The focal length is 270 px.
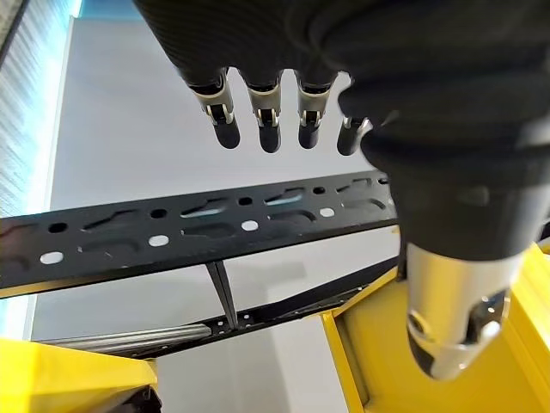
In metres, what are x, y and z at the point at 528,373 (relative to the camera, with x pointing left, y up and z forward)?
(-0.130, -0.080, 0.139)

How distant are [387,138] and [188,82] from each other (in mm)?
81

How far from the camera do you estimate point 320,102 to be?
0.164 m

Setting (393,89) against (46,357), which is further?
(46,357)

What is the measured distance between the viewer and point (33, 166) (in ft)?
2.818

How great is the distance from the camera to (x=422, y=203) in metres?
0.063

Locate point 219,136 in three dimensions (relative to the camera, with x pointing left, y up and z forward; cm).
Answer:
(4.3, 6.0, 18.9)

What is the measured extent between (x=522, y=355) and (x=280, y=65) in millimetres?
184

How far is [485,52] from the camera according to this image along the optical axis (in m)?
0.045

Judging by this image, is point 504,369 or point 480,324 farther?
point 504,369

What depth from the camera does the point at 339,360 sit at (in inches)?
18.15

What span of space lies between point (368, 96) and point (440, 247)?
0.040 meters

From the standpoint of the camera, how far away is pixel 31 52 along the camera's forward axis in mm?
914

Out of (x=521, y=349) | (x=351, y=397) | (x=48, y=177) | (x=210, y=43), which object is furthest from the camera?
(x=48, y=177)

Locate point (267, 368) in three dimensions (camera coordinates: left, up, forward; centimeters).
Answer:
(3.5, -38.5, 70.6)

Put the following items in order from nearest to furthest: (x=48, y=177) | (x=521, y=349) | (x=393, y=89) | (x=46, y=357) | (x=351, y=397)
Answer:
(x=393, y=89)
(x=521, y=349)
(x=46, y=357)
(x=351, y=397)
(x=48, y=177)

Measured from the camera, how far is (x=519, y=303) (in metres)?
0.141

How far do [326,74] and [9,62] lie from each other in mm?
1194

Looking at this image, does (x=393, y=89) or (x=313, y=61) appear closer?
(x=393, y=89)

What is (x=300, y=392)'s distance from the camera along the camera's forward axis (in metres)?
0.695

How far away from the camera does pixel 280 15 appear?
65 mm

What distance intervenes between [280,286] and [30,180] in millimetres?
853
